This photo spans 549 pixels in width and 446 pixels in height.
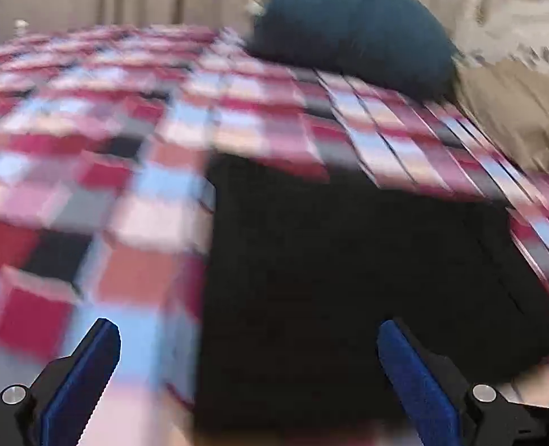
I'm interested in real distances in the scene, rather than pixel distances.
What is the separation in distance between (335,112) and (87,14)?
1.39 m

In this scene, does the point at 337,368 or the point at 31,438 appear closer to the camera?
the point at 31,438

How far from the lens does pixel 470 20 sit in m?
1.11

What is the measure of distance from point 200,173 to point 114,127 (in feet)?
0.52

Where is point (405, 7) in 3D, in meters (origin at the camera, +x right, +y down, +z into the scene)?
(0.329, -0.522, 0.680)

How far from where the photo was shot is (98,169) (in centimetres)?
33.2

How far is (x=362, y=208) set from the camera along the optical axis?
0.27 metres

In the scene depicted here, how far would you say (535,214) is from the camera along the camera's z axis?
443 millimetres

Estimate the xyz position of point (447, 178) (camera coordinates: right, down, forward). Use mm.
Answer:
(260, -67, 471)

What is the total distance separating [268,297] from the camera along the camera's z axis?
7.63 inches

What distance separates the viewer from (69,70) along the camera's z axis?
0.59 metres

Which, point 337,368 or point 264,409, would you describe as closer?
point 264,409

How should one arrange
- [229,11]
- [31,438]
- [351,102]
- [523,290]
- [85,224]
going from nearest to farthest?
1. [31,438]
2. [523,290]
3. [85,224]
4. [351,102]
5. [229,11]

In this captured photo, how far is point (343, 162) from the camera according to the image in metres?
0.44

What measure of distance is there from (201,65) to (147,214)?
50.2 centimetres

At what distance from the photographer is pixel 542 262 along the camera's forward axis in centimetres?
34.9

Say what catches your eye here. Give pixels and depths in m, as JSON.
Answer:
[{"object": "pants", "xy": [339, 296], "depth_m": 0.203}]

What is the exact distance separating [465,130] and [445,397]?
763 mm
